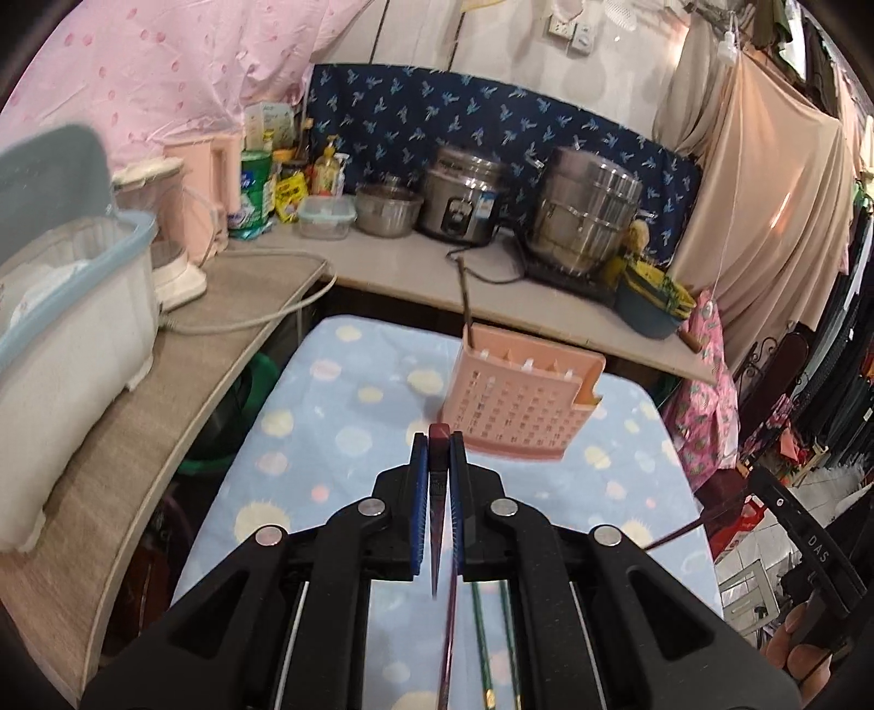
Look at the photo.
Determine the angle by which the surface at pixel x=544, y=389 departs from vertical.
About 1°
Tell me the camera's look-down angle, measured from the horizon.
About 37°
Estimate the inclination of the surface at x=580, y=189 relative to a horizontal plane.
About 89°
